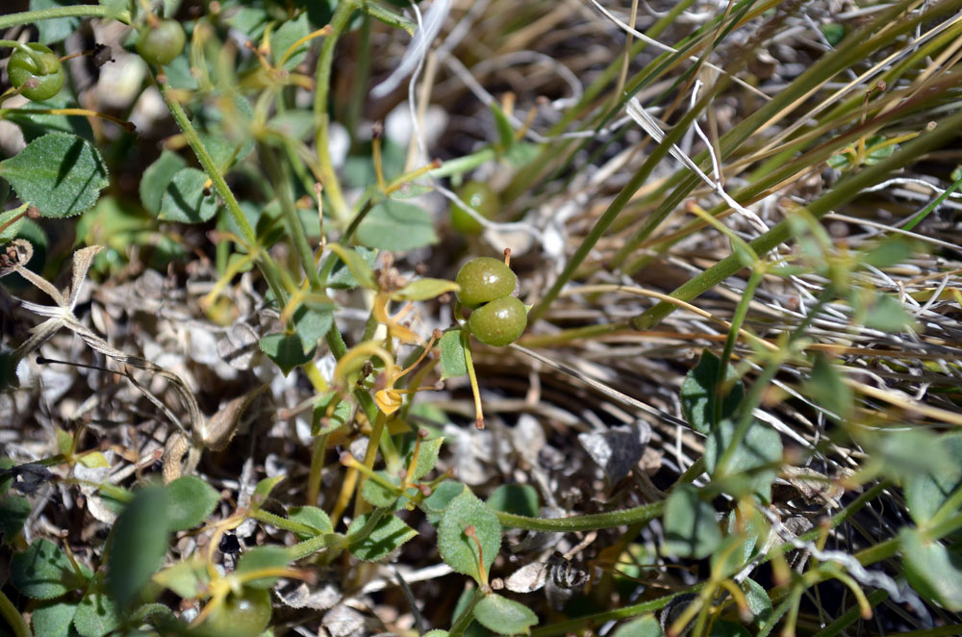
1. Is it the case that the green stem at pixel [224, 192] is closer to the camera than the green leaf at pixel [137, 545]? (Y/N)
N
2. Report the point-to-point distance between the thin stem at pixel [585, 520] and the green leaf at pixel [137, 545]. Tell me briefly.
I get 4.5 centimeters.
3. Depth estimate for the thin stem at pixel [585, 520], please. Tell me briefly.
Its depth is about 10.3 centimeters.
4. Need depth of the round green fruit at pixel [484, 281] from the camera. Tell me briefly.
Estimated at 10.1 centimeters.
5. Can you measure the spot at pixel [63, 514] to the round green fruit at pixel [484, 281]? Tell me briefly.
The distance is about 6.6 centimeters.
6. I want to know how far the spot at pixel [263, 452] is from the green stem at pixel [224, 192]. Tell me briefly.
Just about 4.1 centimeters.
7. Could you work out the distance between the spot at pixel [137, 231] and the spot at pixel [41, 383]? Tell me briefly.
Best guess: 2.6 centimeters.
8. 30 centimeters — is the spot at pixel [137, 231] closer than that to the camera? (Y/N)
Y
